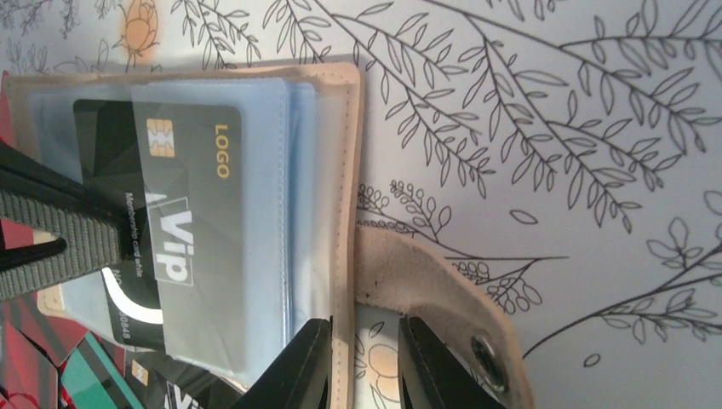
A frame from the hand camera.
Q: Need the closer of the spot at pixel <626, 310> and the spot at pixel <368, 305> to the camera.
A: the spot at pixel <626, 310>
Q: Could you tell me how far apart the spot at pixel <646, 134> and the spot at pixel <368, 305> really are?
A: about 7.4 cm
Q: i need the depth for the spot at pixel <236, 72>
A: about 10.8 cm
Q: How far does the camera sit from the spot at pixel <234, 244>?
A: about 10.8 cm
Q: Less than 30 cm between the lens and the spot at pixel <164, 228>? (yes/no)
A: yes
